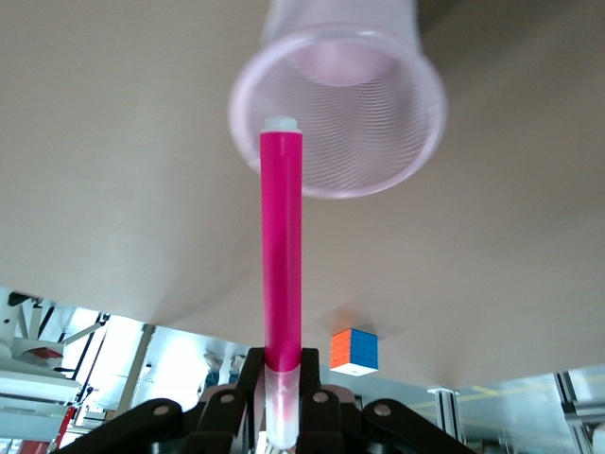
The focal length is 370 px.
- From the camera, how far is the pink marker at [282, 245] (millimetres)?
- 130 millimetres
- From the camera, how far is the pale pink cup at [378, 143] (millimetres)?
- 202 millimetres
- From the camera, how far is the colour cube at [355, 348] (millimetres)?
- 609 millimetres
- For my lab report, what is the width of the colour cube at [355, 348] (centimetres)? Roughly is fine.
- 8 centimetres
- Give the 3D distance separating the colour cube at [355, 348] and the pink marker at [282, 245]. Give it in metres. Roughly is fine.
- 0.52 metres
